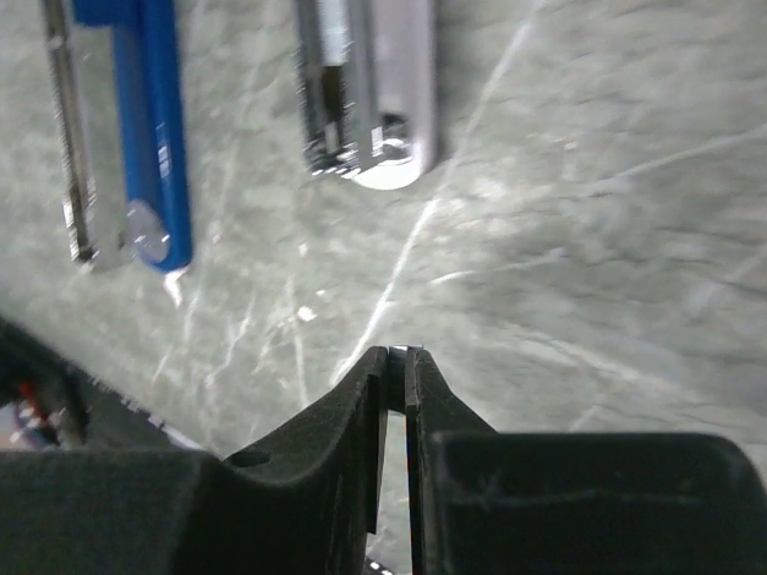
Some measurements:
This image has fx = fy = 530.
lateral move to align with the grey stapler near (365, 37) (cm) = left: 0.7
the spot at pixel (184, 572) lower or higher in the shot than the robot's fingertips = lower
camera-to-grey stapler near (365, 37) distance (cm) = 12.0
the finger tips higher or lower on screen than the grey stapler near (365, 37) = lower
